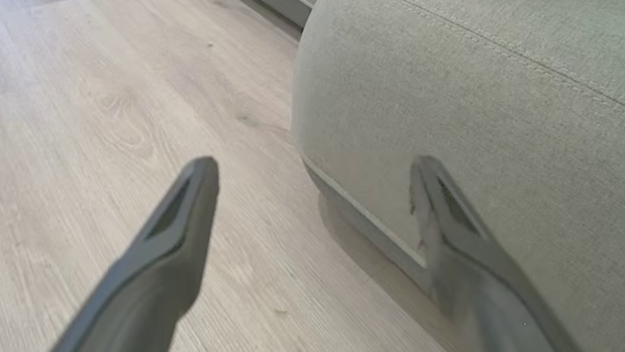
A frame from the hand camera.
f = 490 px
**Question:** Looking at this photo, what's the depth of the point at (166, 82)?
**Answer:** 844 mm

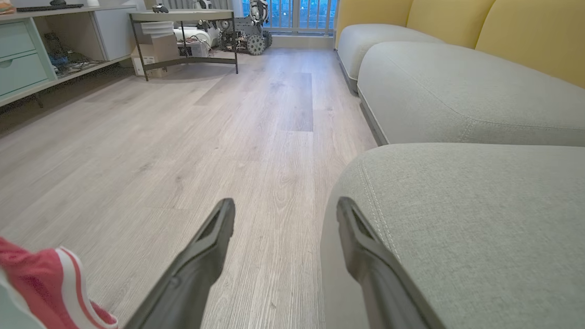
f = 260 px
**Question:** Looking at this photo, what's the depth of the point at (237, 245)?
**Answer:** 685 mm

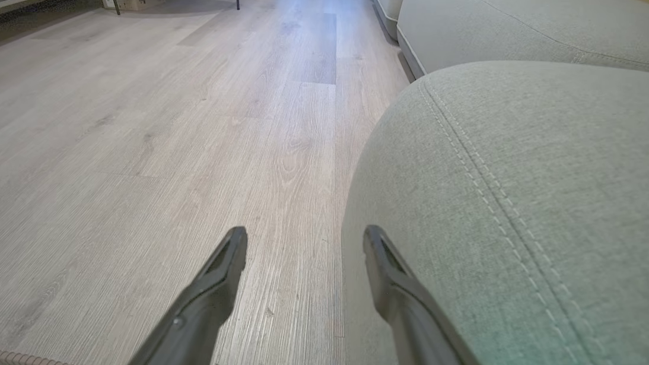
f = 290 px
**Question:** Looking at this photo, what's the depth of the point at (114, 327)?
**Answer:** 395 mm

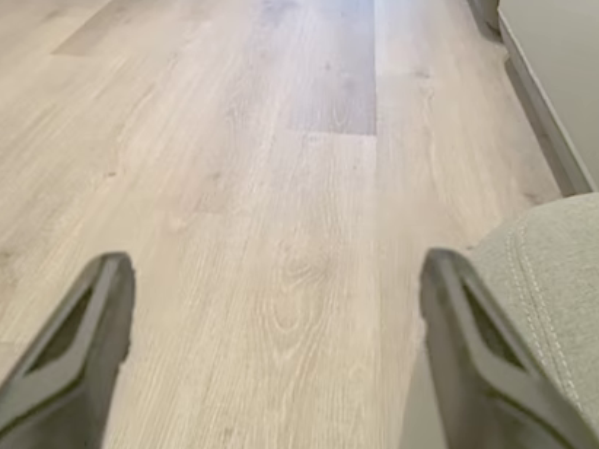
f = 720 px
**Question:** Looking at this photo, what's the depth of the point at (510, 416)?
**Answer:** 86 mm

